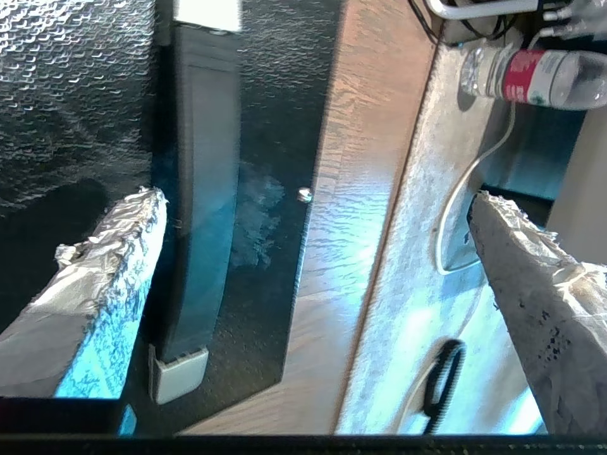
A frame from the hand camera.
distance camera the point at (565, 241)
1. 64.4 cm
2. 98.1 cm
1
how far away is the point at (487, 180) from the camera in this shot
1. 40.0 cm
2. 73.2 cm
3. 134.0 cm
2
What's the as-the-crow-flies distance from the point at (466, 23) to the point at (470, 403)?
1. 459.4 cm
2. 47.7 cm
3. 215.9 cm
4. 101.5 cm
4
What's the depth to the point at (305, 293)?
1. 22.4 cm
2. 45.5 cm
2
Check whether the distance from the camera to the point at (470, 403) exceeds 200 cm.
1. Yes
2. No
2
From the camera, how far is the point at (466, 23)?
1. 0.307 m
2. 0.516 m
2
